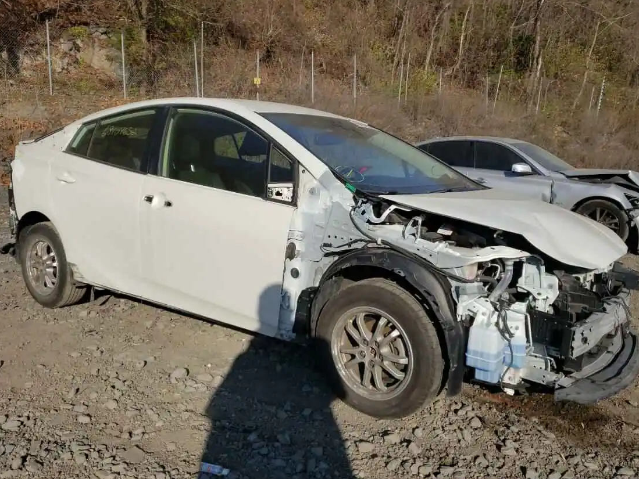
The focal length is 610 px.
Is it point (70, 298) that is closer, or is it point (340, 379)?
point (340, 379)

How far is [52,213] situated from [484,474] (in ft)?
12.1

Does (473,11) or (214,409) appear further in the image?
(473,11)

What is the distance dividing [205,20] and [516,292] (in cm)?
2057

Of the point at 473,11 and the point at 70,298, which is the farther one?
the point at 473,11

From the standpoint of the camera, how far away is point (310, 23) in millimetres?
24204

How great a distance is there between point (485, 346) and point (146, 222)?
2388mm

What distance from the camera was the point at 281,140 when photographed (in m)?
3.76

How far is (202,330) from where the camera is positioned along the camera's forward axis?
15.5 ft

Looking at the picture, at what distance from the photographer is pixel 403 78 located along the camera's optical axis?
24.0m

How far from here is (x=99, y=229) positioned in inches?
176

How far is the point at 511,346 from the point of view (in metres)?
3.15

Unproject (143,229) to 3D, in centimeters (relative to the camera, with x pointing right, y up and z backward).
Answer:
(-121, 7, -418)

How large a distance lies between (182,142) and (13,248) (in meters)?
2.38

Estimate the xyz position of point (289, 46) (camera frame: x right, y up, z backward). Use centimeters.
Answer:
(-111, 722, -2263)

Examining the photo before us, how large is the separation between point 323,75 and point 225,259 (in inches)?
758

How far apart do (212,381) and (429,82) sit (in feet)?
73.7

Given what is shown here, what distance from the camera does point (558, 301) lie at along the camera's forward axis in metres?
3.34

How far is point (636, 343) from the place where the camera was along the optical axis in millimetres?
3770

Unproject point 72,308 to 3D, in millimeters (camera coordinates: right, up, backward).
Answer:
(-2090, -582, -5124)

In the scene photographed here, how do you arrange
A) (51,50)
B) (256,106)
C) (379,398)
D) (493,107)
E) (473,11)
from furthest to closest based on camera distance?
1. (473,11)
2. (493,107)
3. (51,50)
4. (256,106)
5. (379,398)

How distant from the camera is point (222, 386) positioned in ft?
12.5

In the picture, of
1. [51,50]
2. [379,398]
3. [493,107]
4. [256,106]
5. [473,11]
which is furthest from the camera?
[473,11]
